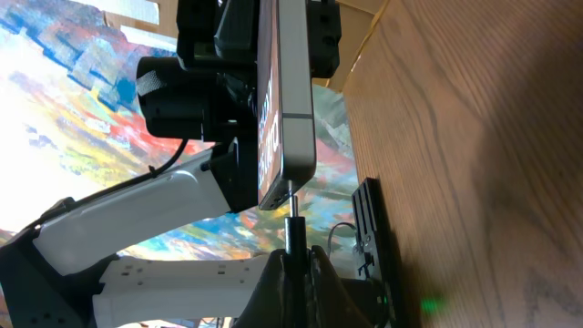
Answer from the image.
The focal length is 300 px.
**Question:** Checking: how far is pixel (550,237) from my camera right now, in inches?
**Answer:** Approximately 9.1in.

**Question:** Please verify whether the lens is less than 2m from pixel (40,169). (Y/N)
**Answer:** Y

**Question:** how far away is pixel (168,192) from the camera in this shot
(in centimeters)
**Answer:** Roughly 26.7cm from the viewpoint.

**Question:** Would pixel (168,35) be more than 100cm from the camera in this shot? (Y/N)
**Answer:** N

